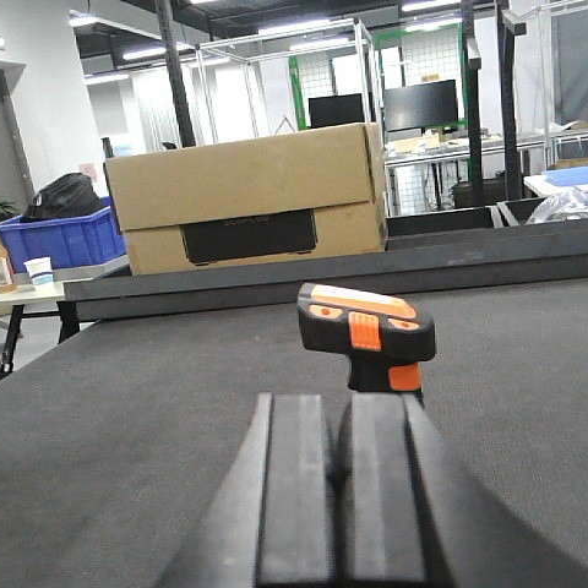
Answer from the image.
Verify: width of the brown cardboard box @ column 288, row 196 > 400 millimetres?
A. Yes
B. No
B
